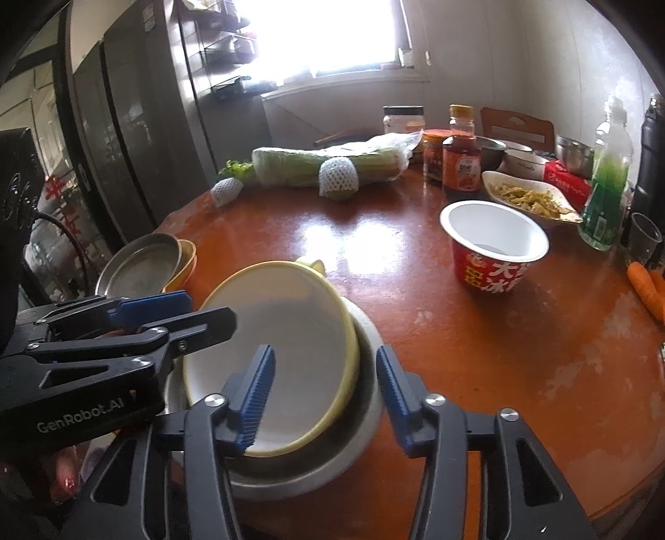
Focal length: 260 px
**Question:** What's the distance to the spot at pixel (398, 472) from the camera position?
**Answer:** I'd say 4.6 inches.

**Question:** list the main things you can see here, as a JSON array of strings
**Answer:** ["table", "gripper jaws", "bowls", "paper cup", "bottles", "jars", "wrapped green vegetable", "dish of food", "carrots", "drinking glass", "chair", "window", "refrigerator"]

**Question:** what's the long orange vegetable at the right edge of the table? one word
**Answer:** carrot

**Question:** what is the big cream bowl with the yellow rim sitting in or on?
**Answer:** It's sitting in a wide metal basin on the table.

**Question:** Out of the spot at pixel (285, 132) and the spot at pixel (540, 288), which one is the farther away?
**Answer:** The spot at pixel (285, 132) is the farther one.

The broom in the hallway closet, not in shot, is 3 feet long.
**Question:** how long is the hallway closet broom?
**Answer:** 3 feet

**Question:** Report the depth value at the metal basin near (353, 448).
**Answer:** About 3.9 inches.

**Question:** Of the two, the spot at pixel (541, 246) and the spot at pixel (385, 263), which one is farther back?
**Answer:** The spot at pixel (385, 263) is further.

